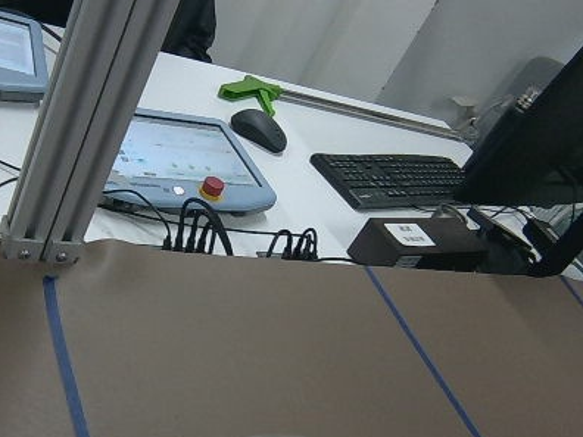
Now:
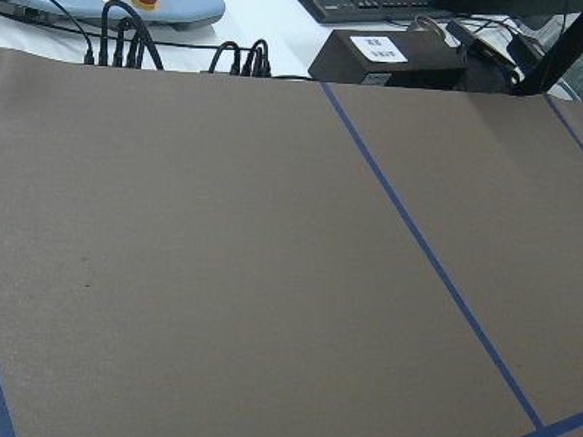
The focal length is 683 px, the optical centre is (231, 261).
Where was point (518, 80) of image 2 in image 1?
[535, 260]
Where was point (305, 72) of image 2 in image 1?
[344, 253]
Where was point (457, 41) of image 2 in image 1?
[477, 225]
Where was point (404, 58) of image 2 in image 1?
[432, 242]
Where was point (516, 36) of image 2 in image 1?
[530, 219]
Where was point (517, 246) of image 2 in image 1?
[546, 415]
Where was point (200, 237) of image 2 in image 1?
[270, 400]
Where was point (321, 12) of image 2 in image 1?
[356, 200]
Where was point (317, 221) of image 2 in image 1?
[367, 388]
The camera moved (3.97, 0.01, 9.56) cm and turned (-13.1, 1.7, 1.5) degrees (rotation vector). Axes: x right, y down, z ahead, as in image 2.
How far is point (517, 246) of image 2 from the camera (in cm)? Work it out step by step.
In image 1: (546, 415)
Lens distortion: small
Without the rotation = (546, 415) rotated by (13.1, -1.7, -1.5) degrees = (517, 248)
Parallax in y = 248 − 246 = 2 px, too small to triangulate
Depth by eye ≈ 68.5 cm
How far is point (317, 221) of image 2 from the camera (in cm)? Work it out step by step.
In image 1: (367, 388)
Lens distortion: small
Without the rotation = (367, 388) rotated by (13.1, -1.7, -1.5) degrees = (345, 227)
Parallax in x = 345 − 317 = 28 px
Pixels from centre = 345 − 231 = 114 px
Depth = (focal length × move right − pixels from centre × move ahead) / parallax = (683 × 3.97 − 114 × 9.56) / 28 = (2711.51 − 1089.84) / 28 = 1621.67 / 28 = 57.9 cm
